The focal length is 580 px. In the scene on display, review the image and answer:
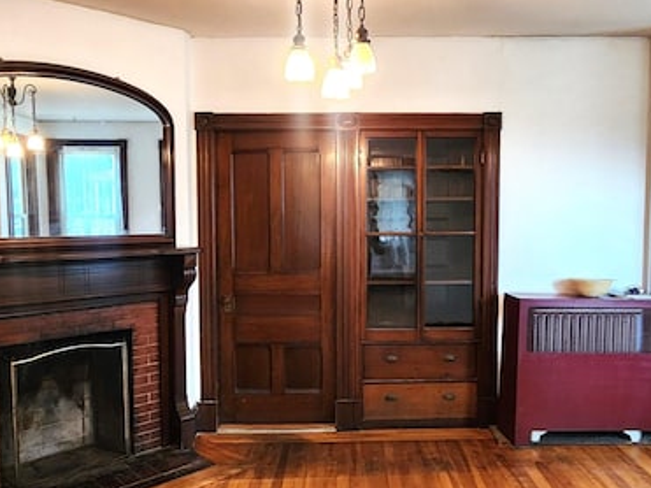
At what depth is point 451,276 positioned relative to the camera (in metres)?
3.85

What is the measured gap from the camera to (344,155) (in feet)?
12.4

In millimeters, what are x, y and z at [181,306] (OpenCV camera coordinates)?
(-870, 380, 3578)

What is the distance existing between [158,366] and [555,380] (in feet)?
7.95

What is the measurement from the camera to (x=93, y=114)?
329cm

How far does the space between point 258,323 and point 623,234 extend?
8.27 feet

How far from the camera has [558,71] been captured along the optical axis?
3703 mm

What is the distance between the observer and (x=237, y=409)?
3.93 meters

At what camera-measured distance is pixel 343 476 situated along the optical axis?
3.17 meters

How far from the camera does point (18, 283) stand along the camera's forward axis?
9.76 feet

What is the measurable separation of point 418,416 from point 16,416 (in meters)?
2.36

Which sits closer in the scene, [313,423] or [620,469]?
[620,469]

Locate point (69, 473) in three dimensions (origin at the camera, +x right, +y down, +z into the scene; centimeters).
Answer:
(-138, 124, 322)

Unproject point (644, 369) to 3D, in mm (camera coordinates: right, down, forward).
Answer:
(1950, 766, 3381)

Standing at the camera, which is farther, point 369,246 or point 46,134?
point 369,246

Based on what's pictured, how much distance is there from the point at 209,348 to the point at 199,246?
0.68 metres

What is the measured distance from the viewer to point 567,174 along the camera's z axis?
3.73m

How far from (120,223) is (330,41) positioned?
173 centimetres

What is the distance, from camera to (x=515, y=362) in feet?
11.5

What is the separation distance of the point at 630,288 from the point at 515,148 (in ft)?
3.92

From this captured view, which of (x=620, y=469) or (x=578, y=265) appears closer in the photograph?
(x=620, y=469)
